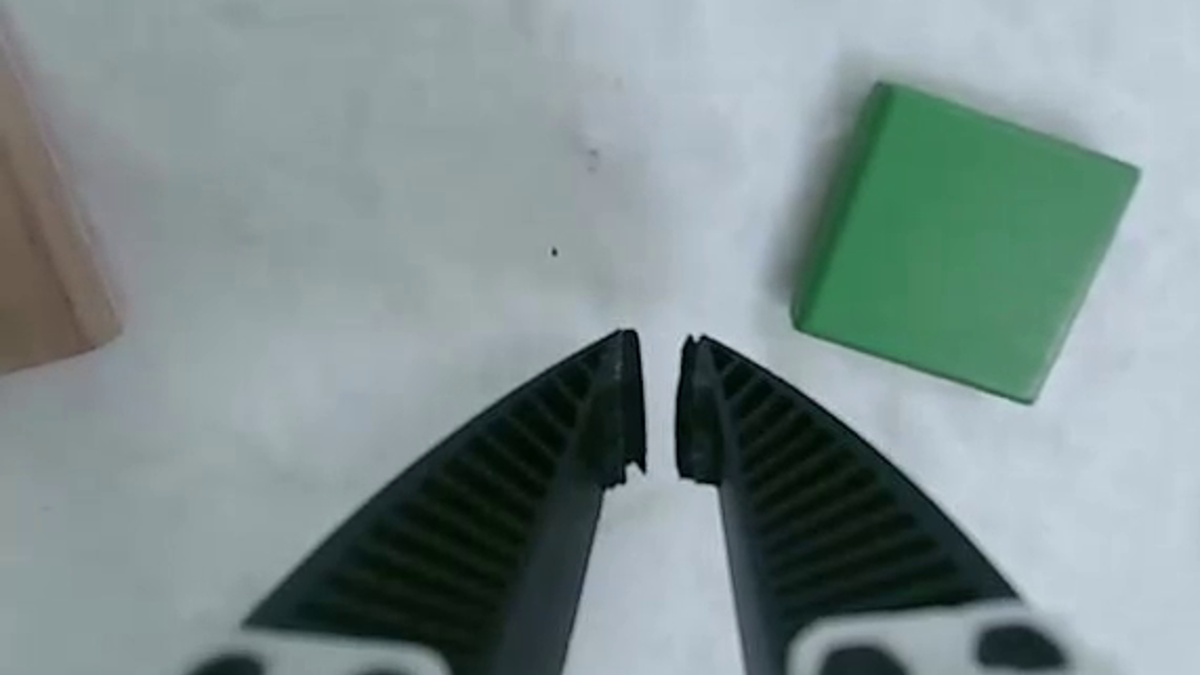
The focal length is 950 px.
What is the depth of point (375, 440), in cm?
14.3
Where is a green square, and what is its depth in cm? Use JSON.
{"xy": [963, 234], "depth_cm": 12.8}
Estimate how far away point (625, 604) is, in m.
0.150
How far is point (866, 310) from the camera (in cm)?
13.0
